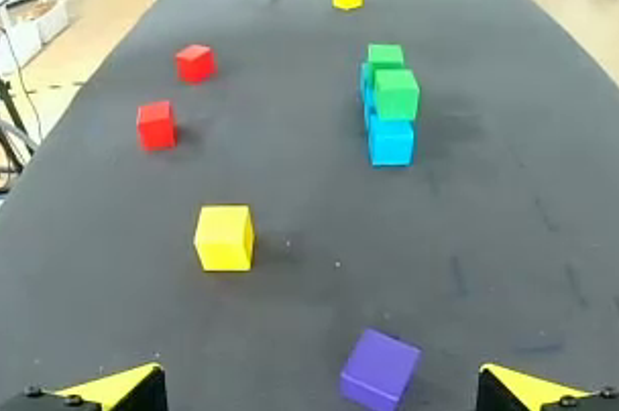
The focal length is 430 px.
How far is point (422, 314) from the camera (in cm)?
24.9
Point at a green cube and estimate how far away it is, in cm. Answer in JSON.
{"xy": [394, 84], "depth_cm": 31.1}
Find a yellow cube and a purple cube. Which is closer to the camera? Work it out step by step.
Yellow cube: pixel (227, 235), depth ≈ 25.1 cm
Purple cube: pixel (379, 367), depth ≈ 19.5 cm
Depths: 19.5 < 25.1
Closer: purple cube
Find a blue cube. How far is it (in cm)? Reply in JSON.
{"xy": [389, 135], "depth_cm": 31.9}
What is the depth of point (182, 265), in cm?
27.3
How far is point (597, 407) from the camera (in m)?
0.066
